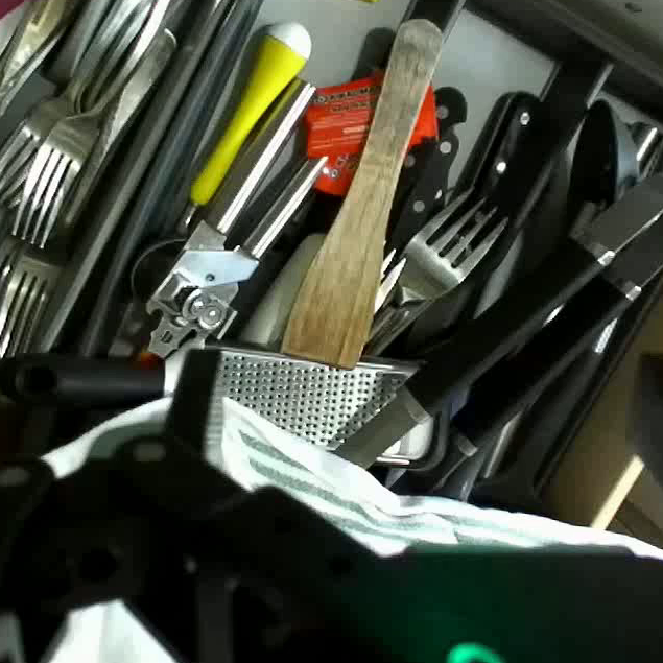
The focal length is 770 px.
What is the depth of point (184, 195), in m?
0.45
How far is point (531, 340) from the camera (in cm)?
47.4
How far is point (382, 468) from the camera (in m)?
0.50
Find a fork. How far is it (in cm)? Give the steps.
Location: (448, 249)
Endpoints: (403, 251), (443, 294)
Size in pixels = √((443 - 403)² + (294 - 251)²) = 59 px
Physical size ≈ 3.9 cm
Distance from the camera = focal length · physical size / size in pixels = 770 · 3.9 / 59 = 50.9 cm
